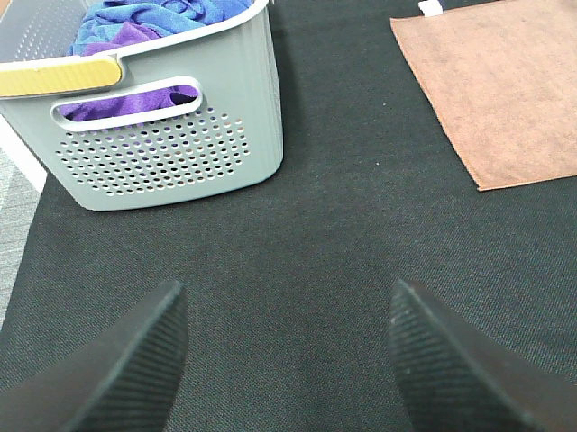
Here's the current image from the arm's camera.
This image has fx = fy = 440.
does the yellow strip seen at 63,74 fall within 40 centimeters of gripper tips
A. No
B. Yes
B.
